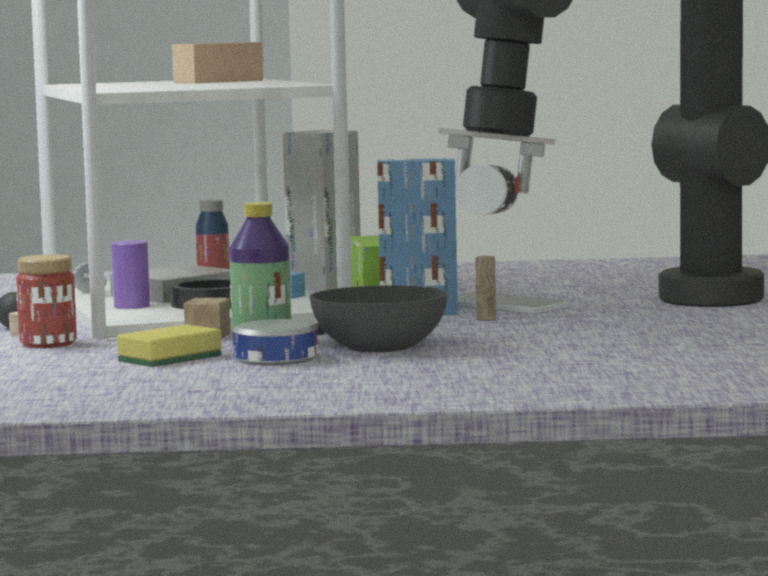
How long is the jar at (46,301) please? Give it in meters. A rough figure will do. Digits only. 0.1
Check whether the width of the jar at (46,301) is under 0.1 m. yep
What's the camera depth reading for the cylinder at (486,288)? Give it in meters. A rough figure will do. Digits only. 2.3
